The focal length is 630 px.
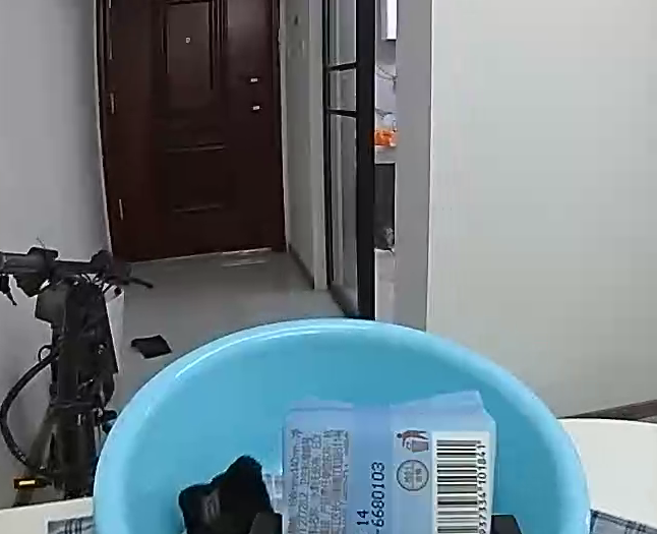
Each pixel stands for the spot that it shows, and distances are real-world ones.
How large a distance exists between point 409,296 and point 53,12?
2130 mm

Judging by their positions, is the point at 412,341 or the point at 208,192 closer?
the point at 412,341

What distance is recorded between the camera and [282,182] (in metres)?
4.269

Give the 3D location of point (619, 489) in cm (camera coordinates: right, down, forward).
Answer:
(28.3, 21.0, 53.1)

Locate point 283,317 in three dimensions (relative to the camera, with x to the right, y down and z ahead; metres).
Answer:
(-0.226, 0.251, 3.111)

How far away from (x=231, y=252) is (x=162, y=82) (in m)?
1.277

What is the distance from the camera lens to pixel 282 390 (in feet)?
1.583

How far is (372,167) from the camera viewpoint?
2653 millimetres

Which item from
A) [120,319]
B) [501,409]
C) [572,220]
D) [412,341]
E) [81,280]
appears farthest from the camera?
[120,319]

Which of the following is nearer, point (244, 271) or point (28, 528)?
point (28, 528)

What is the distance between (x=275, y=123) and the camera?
4147 mm

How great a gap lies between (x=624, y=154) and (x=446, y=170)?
58.0 cm

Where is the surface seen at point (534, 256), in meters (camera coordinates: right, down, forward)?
(0.596, -0.040, 1.755)

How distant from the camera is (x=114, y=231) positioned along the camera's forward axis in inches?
161.75

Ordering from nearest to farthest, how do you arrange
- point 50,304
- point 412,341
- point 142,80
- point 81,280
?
point 412,341
point 81,280
point 50,304
point 142,80

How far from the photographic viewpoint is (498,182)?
1670mm

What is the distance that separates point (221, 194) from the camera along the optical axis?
4207mm

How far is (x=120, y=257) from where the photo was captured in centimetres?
416.2

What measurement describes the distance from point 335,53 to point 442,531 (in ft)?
10.144

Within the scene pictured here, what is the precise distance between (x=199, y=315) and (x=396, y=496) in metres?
3.149

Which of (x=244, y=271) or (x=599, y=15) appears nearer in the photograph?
(x=599, y=15)

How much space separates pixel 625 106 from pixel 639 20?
27.5 cm

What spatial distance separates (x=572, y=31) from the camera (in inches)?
62.32
